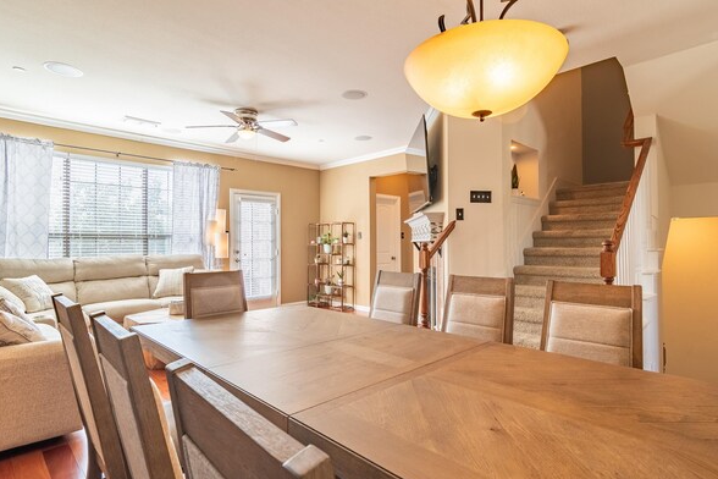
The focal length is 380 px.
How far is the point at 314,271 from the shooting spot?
23.2ft

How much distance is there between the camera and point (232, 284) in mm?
2518

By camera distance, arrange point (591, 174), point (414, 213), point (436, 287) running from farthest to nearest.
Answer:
point (591, 174)
point (414, 213)
point (436, 287)

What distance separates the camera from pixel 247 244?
20.7ft

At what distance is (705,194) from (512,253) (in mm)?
2132

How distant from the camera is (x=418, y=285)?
2238 mm

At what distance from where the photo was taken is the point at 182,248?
5.54m

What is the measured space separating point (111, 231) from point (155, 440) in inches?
205

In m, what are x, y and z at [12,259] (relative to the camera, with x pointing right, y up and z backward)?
(-3.67, -0.21, -4.12)

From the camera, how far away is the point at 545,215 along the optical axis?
4.66 metres

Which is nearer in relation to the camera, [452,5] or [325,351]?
[325,351]

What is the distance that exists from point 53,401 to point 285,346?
1.70 m

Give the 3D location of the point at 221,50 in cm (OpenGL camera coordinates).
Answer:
(-103, 141, -289)

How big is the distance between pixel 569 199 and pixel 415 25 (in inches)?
136

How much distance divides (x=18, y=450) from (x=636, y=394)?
312 cm

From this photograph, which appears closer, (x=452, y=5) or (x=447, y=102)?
(x=447, y=102)

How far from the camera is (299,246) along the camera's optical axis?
6.94 m

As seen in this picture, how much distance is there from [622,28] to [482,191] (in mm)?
1671

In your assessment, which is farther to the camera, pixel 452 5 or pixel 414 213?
pixel 414 213

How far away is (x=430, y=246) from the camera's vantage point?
3.85 meters

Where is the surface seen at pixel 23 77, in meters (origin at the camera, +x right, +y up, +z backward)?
(-2.96, 1.43, -3.43)

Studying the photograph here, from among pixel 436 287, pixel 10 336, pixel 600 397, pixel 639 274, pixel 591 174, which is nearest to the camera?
pixel 600 397

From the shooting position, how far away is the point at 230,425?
1.39ft
